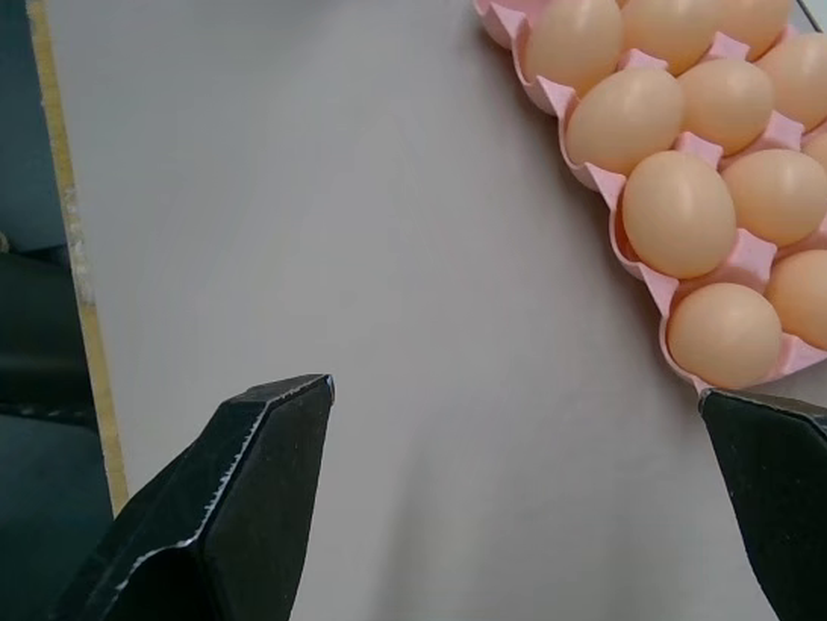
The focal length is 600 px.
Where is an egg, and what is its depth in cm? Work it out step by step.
Position in the image: (677, 208)
Opposite edges: (658, 153), (698, 274)
Apparent size = √((698 − 658)² + (274 − 153)²) = 127 px
Real size ≈ 4.7 cm
Depth = focal length × real size / apparent size = 600 × 4.7 / 127 = 22.2 cm
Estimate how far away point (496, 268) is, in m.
0.248
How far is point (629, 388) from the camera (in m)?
0.238
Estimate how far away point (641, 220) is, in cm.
22.0
